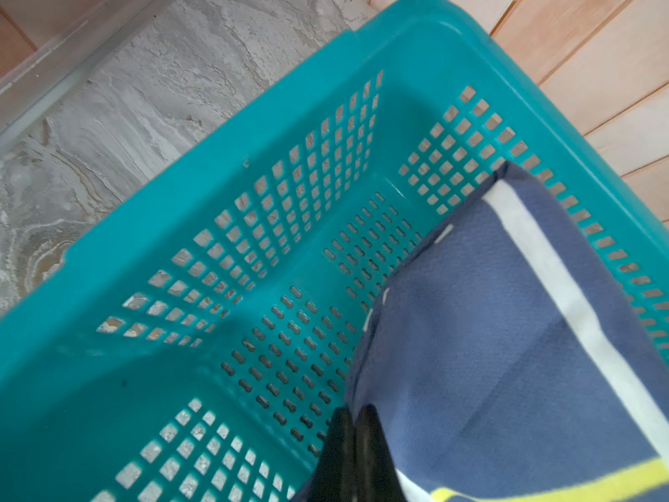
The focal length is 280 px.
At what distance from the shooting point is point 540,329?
0.297 feet

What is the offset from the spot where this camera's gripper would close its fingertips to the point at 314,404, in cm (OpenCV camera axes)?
(-2.0, 4.6, 9.6)

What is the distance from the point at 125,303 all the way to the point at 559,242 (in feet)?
0.525

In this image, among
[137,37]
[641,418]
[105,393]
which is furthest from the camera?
[137,37]

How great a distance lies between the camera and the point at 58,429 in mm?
100

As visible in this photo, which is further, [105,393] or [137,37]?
[137,37]

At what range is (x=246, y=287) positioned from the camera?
0.178 meters

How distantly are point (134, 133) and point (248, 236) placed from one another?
0.452ft

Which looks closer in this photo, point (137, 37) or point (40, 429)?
point (40, 429)

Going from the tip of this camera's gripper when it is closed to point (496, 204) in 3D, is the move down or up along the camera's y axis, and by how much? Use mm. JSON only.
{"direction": "up", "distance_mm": 67}

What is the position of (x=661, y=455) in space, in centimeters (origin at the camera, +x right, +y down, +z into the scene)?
(10.7, 6.2, 8.2)

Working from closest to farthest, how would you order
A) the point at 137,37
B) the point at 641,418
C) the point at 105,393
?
the point at 641,418
the point at 105,393
the point at 137,37

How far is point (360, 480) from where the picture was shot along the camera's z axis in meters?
0.063

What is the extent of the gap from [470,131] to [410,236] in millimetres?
86

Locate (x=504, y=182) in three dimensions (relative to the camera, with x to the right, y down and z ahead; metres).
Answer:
(0.059, -0.022, 0.092)

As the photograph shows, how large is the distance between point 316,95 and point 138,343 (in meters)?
0.124

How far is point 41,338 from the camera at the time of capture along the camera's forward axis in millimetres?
88

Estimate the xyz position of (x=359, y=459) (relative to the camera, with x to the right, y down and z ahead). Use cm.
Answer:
(0.6, 4.8, 6.9)

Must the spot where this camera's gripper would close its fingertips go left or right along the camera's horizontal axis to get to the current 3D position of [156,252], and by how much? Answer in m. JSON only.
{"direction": "left", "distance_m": 0.068}

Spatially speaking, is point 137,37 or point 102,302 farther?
point 137,37

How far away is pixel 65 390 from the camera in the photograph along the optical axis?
0.335ft

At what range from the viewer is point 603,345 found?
0.087 meters

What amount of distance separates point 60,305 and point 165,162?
0.146 m

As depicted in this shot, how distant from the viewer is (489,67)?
0.453 feet

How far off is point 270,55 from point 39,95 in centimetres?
15.9

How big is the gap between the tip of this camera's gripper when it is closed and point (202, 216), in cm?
8.6

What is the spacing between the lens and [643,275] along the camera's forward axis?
14.7 cm
